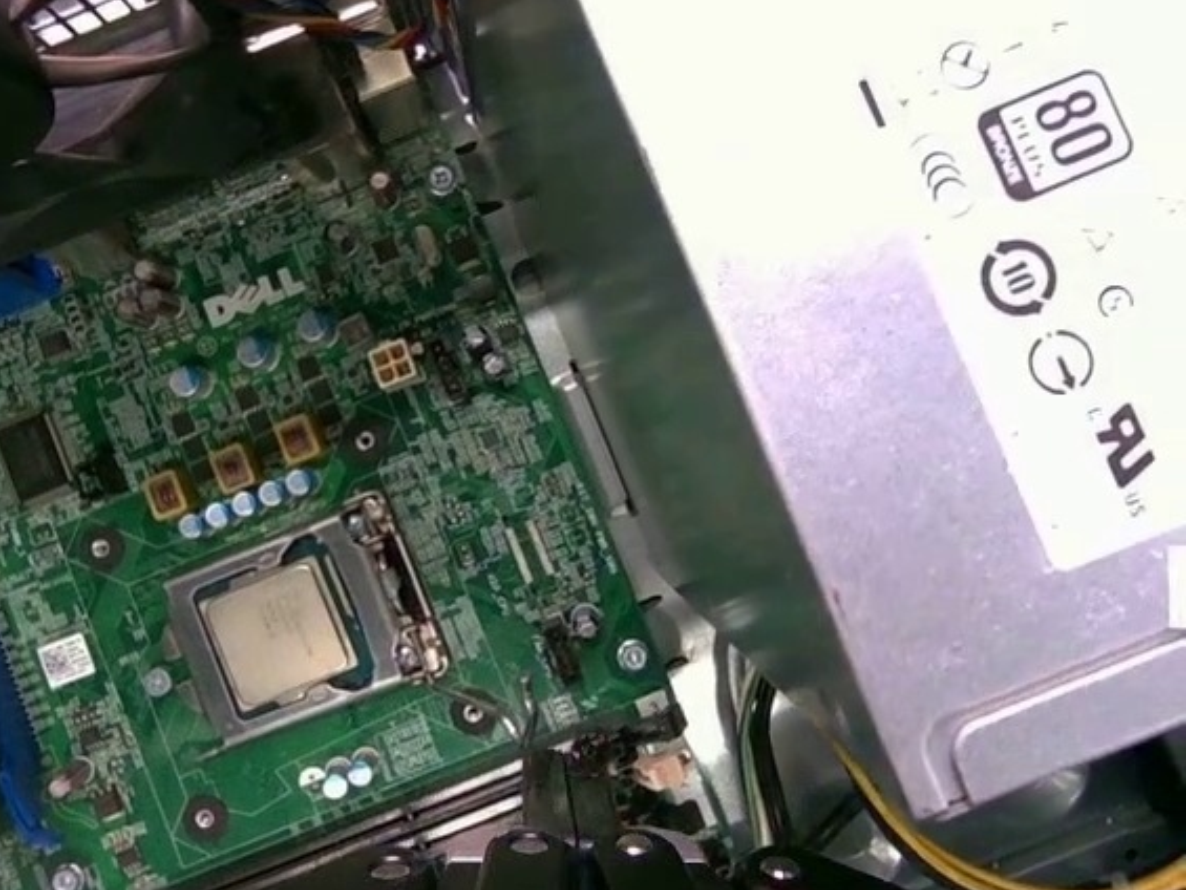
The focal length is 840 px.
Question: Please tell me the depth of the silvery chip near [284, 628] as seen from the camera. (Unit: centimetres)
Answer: Roughly 21.0 centimetres.

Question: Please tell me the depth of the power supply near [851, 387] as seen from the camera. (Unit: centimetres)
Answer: Roughly 7.3 centimetres.

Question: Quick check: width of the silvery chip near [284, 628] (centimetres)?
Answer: Roughly 3.2 centimetres.

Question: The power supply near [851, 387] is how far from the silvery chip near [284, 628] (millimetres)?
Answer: Roughly 171 millimetres.

